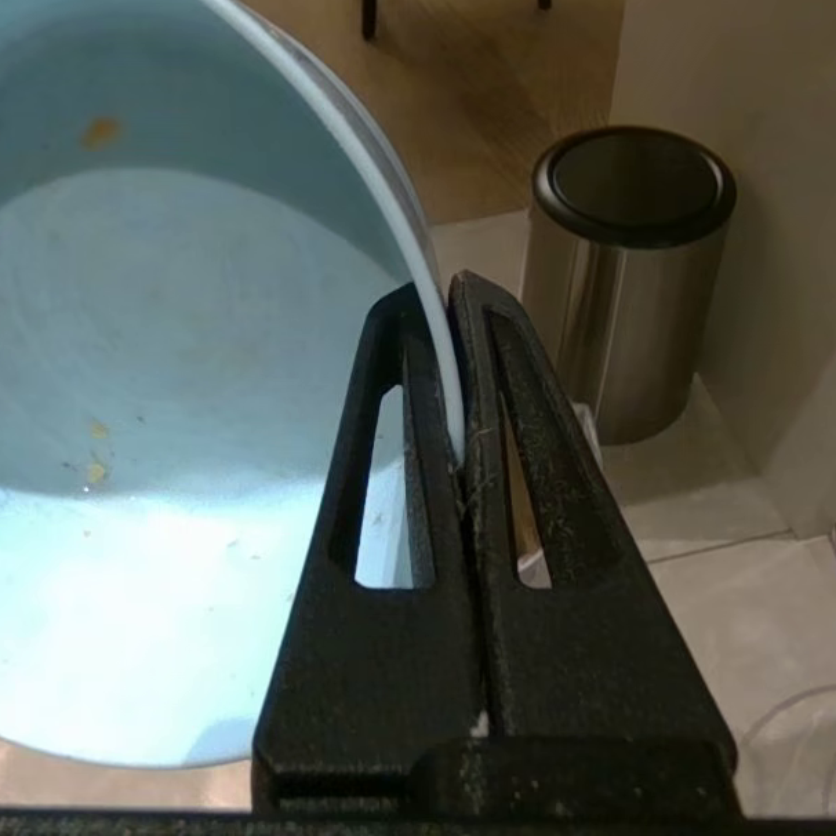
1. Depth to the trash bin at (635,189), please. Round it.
93 centimeters.
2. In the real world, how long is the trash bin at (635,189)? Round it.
31 centimeters.
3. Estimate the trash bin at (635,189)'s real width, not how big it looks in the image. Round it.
20 centimeters.
